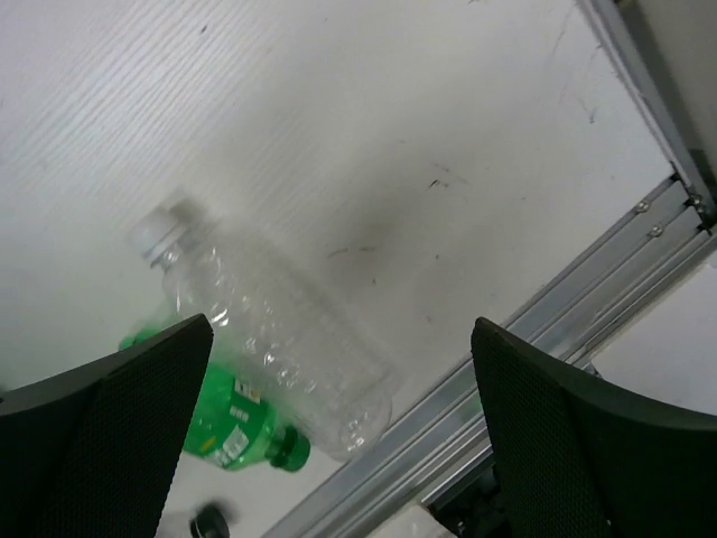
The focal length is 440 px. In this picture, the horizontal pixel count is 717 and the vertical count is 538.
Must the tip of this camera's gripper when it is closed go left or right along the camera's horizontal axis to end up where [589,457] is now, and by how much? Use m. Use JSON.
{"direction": "right", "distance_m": 0.045}

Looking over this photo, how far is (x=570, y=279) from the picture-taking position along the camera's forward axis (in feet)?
1.193

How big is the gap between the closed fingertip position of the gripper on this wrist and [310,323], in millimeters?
184

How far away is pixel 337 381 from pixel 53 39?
28.7 centimetres

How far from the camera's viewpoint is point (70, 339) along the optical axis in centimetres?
29.9

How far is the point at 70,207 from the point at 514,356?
28.1cm

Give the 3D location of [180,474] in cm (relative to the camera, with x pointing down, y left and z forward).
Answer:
(16.0, 14.3, 35.1)

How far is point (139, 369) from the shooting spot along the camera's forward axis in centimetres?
10.2

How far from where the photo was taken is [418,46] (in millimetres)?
282

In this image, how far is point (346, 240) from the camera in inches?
12.39

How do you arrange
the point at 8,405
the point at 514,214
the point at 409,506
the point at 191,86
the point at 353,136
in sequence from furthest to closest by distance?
the point at 409,506 → the point at 514,214 → the point at 353,136 → the point at 191,86 → the point at 8,405

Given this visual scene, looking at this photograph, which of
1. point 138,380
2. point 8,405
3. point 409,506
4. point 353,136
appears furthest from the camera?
point 409,506

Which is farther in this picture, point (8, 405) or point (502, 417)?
point (502, 417)

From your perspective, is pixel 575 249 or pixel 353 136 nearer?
pixel 353 136

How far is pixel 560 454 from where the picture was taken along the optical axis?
0.274ft

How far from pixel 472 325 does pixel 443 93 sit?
0.179 m

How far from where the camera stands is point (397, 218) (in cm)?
31.7

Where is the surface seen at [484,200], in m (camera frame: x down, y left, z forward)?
(-0.056, -0.093, 0.325)

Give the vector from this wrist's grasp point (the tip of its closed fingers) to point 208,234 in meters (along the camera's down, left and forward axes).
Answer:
(-0.044, 0.094, 0.145)

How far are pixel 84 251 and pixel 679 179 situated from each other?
0.452 metres

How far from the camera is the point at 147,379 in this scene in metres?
0.106

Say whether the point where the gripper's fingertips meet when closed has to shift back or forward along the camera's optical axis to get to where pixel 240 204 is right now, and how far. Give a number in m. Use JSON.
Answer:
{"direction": "forward", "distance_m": 0.143}

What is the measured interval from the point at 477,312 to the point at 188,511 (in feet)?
0.959

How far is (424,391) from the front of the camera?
0.371m

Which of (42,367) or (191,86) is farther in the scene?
(42,367)

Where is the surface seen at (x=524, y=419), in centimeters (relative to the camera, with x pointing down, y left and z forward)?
(3.4, -3.9, 10.2)

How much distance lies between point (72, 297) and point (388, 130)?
0.239 m
